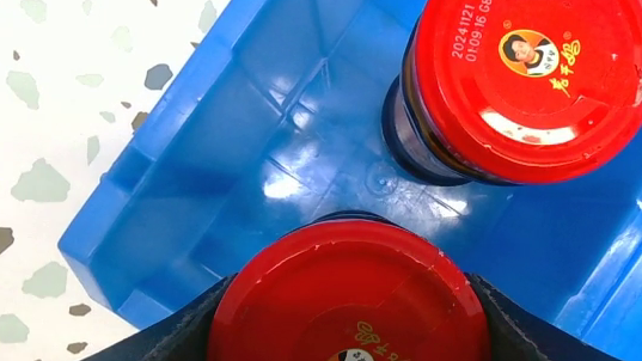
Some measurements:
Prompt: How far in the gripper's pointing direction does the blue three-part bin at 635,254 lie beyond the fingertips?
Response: 0.7 centimeters

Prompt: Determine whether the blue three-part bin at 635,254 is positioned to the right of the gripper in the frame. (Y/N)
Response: Y

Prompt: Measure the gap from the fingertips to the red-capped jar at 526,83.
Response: 7.7 centimeters

